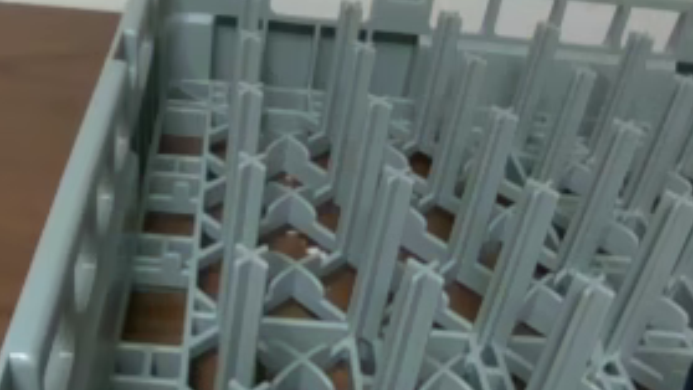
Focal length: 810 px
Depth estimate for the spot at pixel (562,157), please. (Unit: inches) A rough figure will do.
18 in.

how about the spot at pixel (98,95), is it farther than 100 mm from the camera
Yes.

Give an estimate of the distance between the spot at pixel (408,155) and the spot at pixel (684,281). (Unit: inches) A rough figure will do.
6 in.

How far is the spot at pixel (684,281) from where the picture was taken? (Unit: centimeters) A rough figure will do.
39 cm.

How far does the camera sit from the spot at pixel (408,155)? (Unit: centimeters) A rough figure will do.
47 cm.

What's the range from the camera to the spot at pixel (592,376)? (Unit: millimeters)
330 mm.

